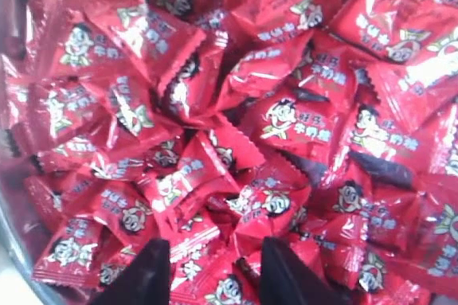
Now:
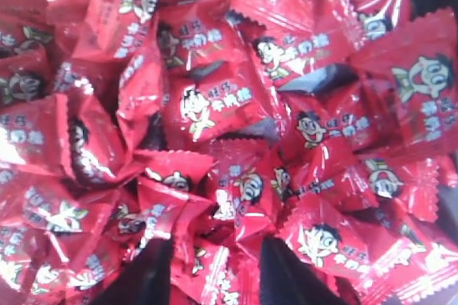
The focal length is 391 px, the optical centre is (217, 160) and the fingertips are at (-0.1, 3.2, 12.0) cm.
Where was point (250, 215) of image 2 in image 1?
[259, 222]
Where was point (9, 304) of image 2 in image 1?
[37, 144]
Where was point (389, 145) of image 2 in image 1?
[395, 254]
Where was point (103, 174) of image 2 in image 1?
[181, 109]
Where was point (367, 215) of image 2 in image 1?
[337, 290]
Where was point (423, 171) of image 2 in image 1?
[404, 291]
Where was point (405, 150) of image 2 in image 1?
[406, 267]
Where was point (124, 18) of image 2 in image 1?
[289, 15]
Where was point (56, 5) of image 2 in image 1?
out of view
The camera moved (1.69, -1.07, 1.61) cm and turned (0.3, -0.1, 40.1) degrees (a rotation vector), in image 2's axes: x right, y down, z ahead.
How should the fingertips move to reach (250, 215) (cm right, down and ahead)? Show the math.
Match in image 1: (259, 222)
Lens distortion: small
With the camera's turn undone = (259, 222) rotated by (-0.3, 0.1, -40.1) degrees = (290, 182)
Parallax in x = 290 - 250 = 40 px
Pixels from centre = 290 - 217 = 73 px
Depth = (focal length * move right - pixels from centre * move ahead) / parallax = (391 * 1.69 - 73 * 1.61) / 40 = (660.79 - 117.53) / 40 = 543.26 / 40 = 13.6 cm
Right of the camera = (x - centre x) * depth / focal length = (250 - 217) * 13.6 / 391 = 1.1 cm
Down from the camera = (y - centre y) * depth / focal length = (215 - 160) * 13.6 / 391 = 1.9 cm
From the fingertips = (right, down, depth) - fingertips = (1.1, 1.9, 13.6) - (-0.1, 3.2, 12.0) = (1.2, -1.3, 1.6) cm
Between the fingers? no
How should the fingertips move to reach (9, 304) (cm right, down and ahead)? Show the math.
Match in image 1: (37, 144)
Lens distortion: small
With the camera's turn undone = (37, 144) rotated by (-0.3, 0.1, -40.1) degrees = (70, 265)
Parallax in x = 70 - 9 = 61 px
Pixels from centre = 70 - 217 = -147 px
Depth = (focal length * move right - pixels from centre * move ahead) / parallax = (391 * 1.69 - (-147) * 1.61) / 61 = (660.79 - (-236.67)) / 61 = 897.46 / 61 = 14.7 cm
Right of the camera ≈ -7.7 cm
Down from the camera ≈ 5.3 cm
From the fingertips = (right, down, depth) - fingertips = (-7.7, 5.3, 14.7) - (-0.1, 3.2, 12.0) = (-7.6, 2.1, 2.7) cm
Between the fingers? no
